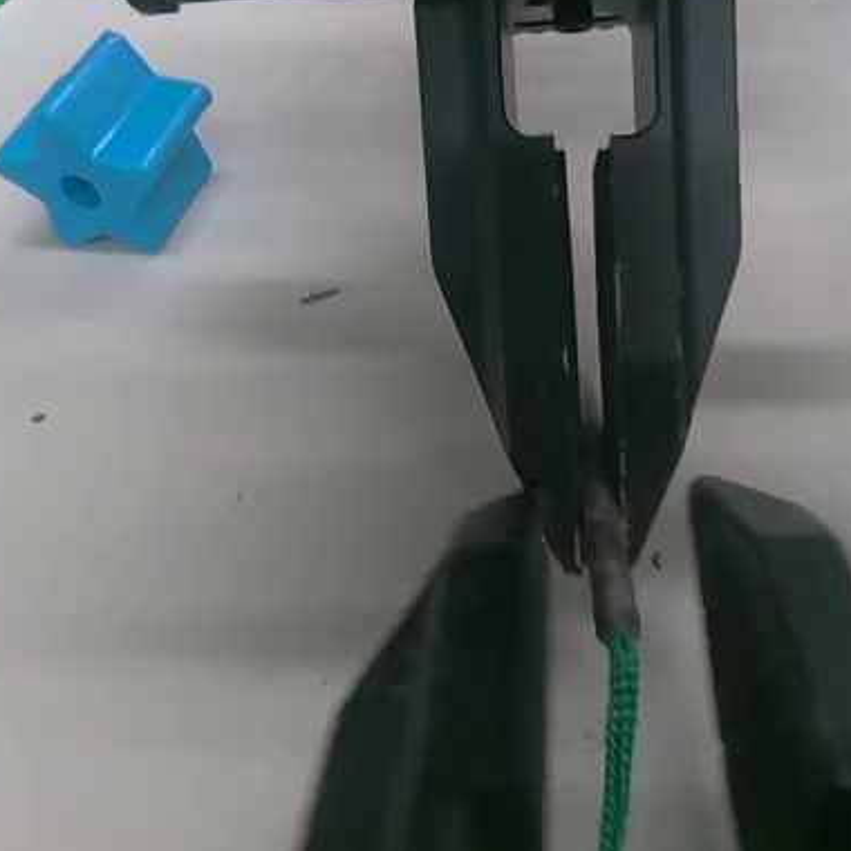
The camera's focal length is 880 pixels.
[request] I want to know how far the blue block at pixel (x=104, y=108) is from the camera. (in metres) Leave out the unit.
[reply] 0.158
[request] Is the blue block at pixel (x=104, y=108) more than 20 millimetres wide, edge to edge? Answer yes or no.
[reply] yes
